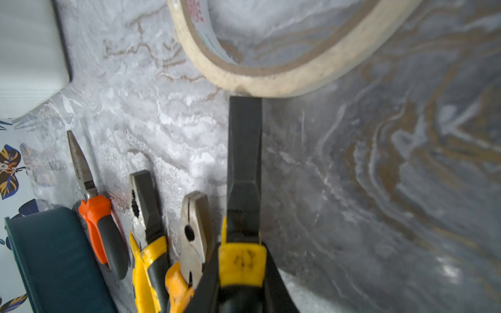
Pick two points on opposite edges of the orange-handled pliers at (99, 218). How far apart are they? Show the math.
Physical size ≈ 15.7 cm
Endpoints: (67, 135), (122, 278)
Size in the image = √((122 − 67)² + (278 − 135)²) = 153 px
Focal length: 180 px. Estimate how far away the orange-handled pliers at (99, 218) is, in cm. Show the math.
Distance from the camera = focal length × physical size ÷ size in the image = 180 × 15.7 ÷ 153 = 18.5 cm
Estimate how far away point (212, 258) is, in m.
0.079
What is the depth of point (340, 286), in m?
0.077
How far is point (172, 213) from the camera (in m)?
0.134
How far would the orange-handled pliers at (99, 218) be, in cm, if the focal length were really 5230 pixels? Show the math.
Distance from the camera = focal length × physical size ÷ size in the image = 5230 × 15.7 ÷ 153 = 536.7 cm
